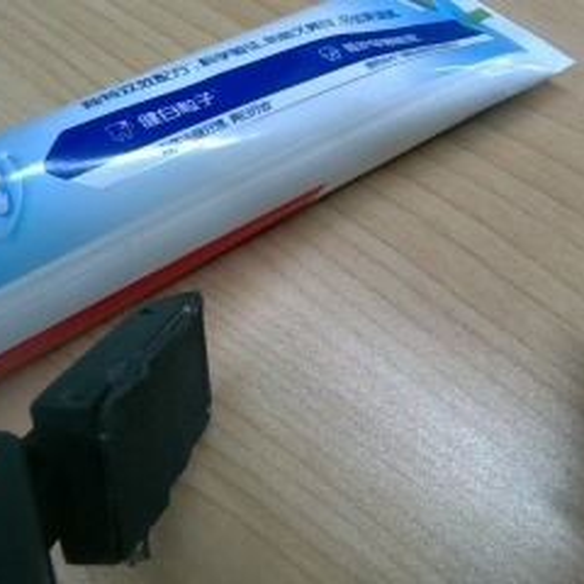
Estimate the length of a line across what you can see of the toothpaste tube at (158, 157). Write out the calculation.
Actual size ≈ 3.7 cm
Edge pixels: (119, 86), (212, 257)
Size in the image = sqrt((212 - 119)^2 + (257 - 86)^2) = 195 px
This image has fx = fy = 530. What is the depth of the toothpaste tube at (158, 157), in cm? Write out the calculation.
Distance from the camera = focal length * actual size / size in the image = 530 * 3.7 / 195 = 10.1 cm
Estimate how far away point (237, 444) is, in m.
0.101
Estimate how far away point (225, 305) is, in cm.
11.4
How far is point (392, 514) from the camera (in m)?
0.094
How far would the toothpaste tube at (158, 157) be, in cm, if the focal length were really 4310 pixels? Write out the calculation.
Distance from the camera = focal length * actual size / size in the image = 4310 * 3.7 / 195 = 81.8 cm
